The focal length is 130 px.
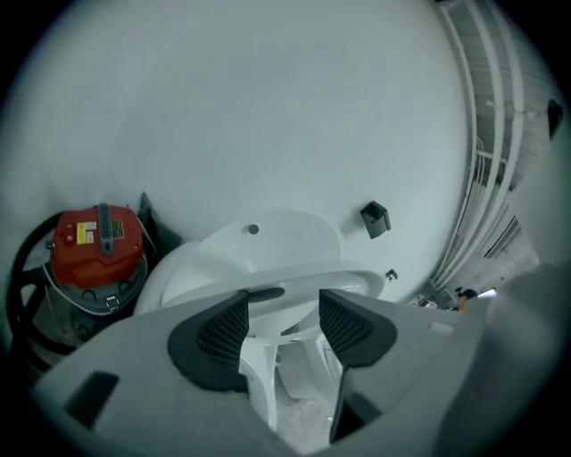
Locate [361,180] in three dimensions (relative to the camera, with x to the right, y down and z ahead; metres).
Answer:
(0.358, -0.214, 0.571)

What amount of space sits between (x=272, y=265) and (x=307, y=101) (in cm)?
51.8

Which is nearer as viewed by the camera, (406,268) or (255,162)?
(255,162)

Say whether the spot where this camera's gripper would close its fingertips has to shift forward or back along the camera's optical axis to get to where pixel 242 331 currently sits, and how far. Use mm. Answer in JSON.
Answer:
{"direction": "back", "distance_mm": 29}

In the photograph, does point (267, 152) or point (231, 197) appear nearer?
point (267, 152)

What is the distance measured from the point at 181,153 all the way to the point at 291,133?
386mm

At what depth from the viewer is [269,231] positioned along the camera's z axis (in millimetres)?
217

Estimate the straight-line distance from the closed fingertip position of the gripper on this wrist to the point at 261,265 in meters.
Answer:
0.148

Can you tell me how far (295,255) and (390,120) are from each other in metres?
0.716

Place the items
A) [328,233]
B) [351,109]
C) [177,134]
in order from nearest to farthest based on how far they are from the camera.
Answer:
[328,233], [177,134], [351,109]

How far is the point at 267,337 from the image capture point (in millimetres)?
360

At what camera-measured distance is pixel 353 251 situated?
0.863 metres

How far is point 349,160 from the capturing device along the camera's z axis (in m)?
0.504

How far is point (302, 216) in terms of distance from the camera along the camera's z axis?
0.744 ft

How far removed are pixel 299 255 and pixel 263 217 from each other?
118 millimetres

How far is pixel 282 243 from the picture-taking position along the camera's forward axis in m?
0.239

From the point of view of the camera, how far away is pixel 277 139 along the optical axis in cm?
41.6

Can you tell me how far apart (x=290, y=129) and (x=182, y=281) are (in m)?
0.510

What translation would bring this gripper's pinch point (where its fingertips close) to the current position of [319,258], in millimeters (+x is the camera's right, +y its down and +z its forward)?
(69, 20, 186)

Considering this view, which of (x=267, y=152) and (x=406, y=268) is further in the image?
(x=406, y=268)

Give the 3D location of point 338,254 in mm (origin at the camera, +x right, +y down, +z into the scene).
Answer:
(128, 70, 311)

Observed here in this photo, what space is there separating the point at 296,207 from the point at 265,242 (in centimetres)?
38.3

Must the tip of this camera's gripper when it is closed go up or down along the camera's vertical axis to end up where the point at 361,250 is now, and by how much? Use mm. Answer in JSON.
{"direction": "down", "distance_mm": 121}

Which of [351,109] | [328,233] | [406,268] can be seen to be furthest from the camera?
[406,268]

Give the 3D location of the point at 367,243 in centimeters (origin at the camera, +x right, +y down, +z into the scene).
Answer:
(56.3, 11.9, 84.9)

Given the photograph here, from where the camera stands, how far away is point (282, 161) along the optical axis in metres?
0.461

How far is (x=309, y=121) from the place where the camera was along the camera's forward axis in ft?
1.307
